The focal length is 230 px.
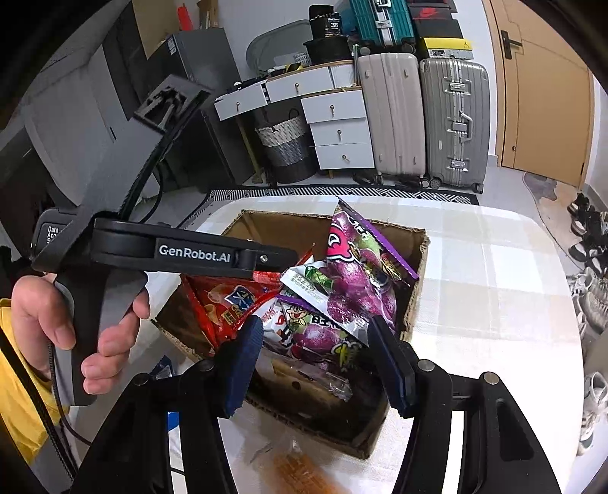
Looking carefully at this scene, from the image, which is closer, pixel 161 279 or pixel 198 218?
pixel 161 279

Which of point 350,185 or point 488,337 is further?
point 350,185

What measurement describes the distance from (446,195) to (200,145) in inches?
78.89

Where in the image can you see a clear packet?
(304,376)

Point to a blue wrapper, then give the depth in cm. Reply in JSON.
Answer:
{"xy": [163, 369], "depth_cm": 23.3}

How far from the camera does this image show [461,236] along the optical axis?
30.4 centimetres

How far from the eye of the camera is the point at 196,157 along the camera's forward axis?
1.84 metres

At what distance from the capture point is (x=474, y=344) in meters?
0.20

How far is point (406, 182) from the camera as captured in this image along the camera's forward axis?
1.48 m

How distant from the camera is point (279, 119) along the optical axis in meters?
1.52

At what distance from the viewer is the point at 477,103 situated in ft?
2.73

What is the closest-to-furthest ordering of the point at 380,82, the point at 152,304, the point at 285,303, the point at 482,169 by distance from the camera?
the point at 285,303, the point at 152,304, the point at 380,82, the point at 482,169

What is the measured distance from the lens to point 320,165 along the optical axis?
166.0cm

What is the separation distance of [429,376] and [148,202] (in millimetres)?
3707

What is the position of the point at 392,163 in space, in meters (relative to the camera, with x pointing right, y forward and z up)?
(0.533, 1.439, 0.688)

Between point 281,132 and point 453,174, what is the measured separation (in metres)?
1.22

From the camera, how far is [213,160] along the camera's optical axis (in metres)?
1.79

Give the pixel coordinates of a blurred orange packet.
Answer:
[300,471]

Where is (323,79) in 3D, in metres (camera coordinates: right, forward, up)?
(0.056, 1.090, 1.116)

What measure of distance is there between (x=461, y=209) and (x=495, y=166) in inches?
71.13
